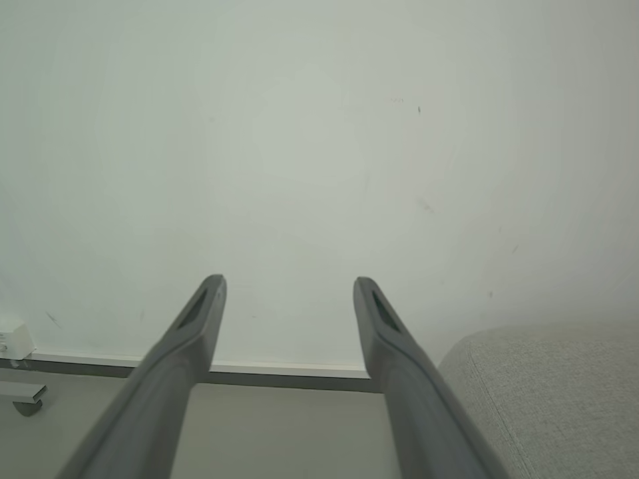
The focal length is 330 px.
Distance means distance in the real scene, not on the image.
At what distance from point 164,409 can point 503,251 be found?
2.196 ft

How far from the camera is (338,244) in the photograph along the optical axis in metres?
0.64

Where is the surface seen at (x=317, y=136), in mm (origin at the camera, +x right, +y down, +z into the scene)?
(-4, -180, 581)

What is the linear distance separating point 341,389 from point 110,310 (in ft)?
1.97

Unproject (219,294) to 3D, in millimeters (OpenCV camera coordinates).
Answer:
(-31, 17, 96)

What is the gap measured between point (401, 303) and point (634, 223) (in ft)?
1.39

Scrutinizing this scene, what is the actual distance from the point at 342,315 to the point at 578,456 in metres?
0.48

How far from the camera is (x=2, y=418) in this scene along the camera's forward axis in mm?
672

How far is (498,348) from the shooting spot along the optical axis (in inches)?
14.92

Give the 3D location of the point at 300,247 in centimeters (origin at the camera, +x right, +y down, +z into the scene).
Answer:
(-3.9, 1.7, 65.1)

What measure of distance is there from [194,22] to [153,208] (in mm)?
345

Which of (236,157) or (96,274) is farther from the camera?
(96,274)

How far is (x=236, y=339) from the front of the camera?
2.421 ft

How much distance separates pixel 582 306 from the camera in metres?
0.64

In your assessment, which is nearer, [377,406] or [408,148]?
[408,148]

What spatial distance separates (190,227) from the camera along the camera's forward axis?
65.6 cm

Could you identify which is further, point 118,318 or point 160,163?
point 118,318

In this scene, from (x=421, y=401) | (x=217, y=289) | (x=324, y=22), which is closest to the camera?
(x=421, y=401)

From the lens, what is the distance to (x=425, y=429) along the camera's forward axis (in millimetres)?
61

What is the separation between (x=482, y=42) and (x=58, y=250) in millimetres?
932

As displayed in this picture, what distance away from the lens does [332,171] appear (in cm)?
59.8

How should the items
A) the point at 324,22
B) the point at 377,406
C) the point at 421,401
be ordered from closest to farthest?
the point at 421,401, the point at 324,22, the point at 377,406

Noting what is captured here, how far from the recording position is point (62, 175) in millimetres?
642
